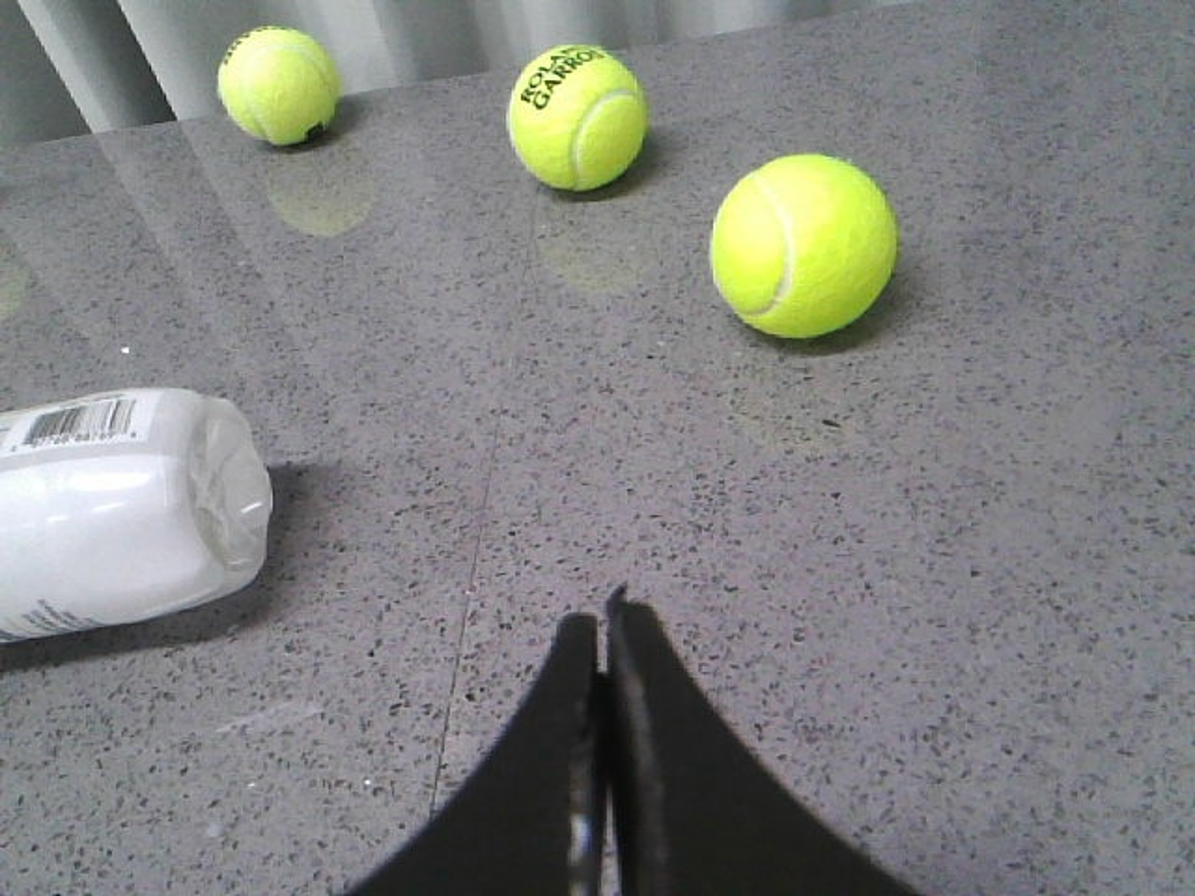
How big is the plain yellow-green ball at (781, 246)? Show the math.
Real size: about 6.6 cm
Endpoints: (710, 246), (897, 246)
Size in pixels = 897 - 710 = 187 px
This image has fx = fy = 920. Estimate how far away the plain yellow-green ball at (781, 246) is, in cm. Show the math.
Depth = focal length * real size / size in pixels = 920 * 6.6 / 187 = 32.5 cm
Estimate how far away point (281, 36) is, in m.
0.53
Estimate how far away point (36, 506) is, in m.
0.26
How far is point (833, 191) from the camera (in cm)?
32.2
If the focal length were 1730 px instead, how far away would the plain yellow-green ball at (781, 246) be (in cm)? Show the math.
Depth = focal length * real size / size in pixels = 1730 * 6.6 / 187 = 61.1 cm
